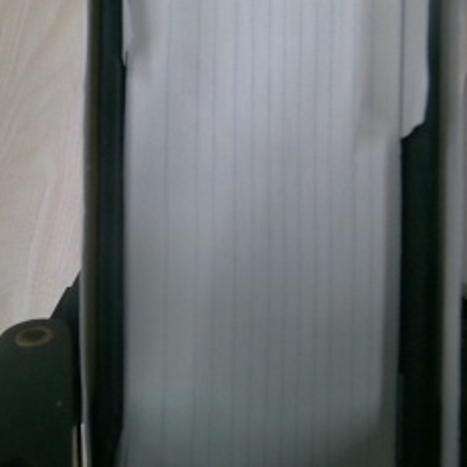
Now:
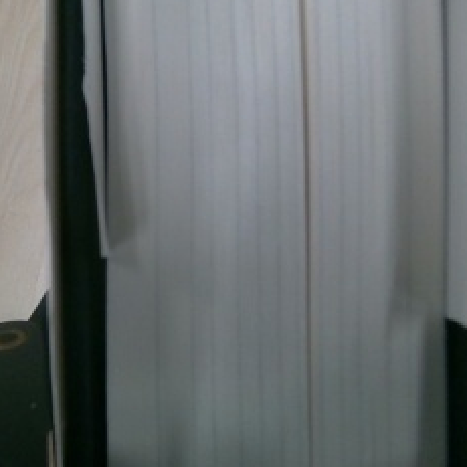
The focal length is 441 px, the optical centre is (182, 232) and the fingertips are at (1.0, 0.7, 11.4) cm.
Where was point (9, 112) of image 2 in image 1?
[9, 77]
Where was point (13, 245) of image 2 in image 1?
[8, 206]
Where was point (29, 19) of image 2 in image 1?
out of view
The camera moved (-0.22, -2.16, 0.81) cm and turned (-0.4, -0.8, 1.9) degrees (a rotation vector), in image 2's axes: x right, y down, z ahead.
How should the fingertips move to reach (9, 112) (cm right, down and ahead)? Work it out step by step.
In image 1: (9, 77)
Lens distortion: small
With the camera's turn undone = (9, 77) rotated by (0.4, 0.8, -1.9) degrees = (11, 80)
Disparity in y = 80 - 112 = -32 px
Pixels from centre = 80 - 232 = -152 px
Depth = (focal length * move down - pixels from centre * move ahead) / disparity = (441 * (-2.16) - (-152) * 0.81) / (-32) = (-952.56 - (-123.12)) / (-32) = -829.44 / (-32) = 25.9 cm
Right of the camera = (x - centre x) * depth / focal length = (9 - 182) * 25.9 / 441 = -10.2 cm
Down from the camera = (y - centre y) * depth / focal length = (112 - 232) * 25.9 / 441 = -7.0 cm
Offset = (right, down, depth) - fingertips = (-10.2, -7.0, 25.9) - (1.0, 0.7, 11.4) = (-11.2, -7.7, 14.5) cm
If I closed now, would that point be between the fingertips? no
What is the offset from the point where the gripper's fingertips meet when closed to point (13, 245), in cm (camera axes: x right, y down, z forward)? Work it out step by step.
In image 1: (8, 206)
Lens distortion: small
With the camera's turn undone = (8, 206) rotated by (0.4, 0.8, -1.9) degrees = (14, 209)
Disparity in y = 209 - 245 = -36 px
Pixels from centre = 209 - 232 = -23 px
Depth = (focal length * move down - pixels from centre * move ahead) / disparity = (441 * (-2.16) - (-23) * 0.81) / (-36) = (-952.56 - (-18.63)) / (-36) = -933.93 / (-36) = 25.9 cm
Right of the camera = (x - centre x) * depth / focal length = (13 - 182) * 25.9 / 441 = -9.9 cm
Down from the camera = (y - centre y) * depth / focal length = (245 - 232) * 25.9 / 441 = 0.8 cm
Offset = (right, down, depth) - fingertips = (-9.9, 0.8, 25.9) - (1.0, 0.7, 11.4) = (-10.9, 0.1, 14.5) cm
If I closed now, would that point be between the fingertips? no
